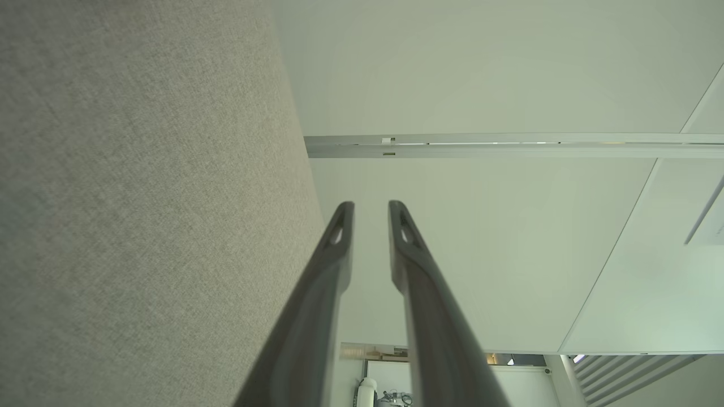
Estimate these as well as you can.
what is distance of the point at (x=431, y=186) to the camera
Looks like 81.9cm.
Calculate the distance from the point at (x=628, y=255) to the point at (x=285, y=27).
119.9cm
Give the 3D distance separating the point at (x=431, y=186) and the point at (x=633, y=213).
About 58.9cm, straight-line.
